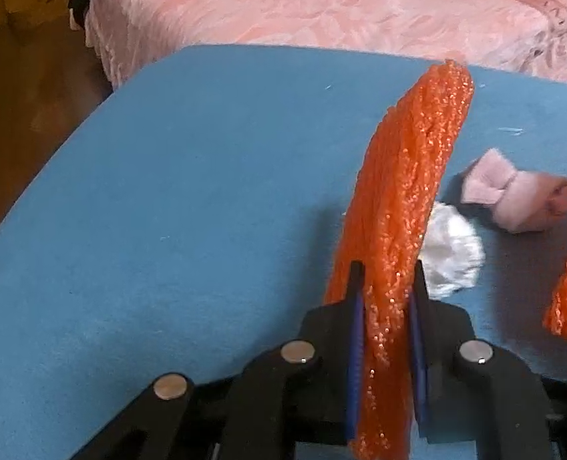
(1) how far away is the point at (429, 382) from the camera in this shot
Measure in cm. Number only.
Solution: 7.0
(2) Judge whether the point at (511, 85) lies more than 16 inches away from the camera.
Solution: no
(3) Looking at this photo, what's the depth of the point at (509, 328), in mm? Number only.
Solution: 180
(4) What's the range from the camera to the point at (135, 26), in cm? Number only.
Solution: 76.6
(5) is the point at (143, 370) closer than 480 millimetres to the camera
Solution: yes
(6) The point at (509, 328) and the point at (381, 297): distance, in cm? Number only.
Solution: 12.5
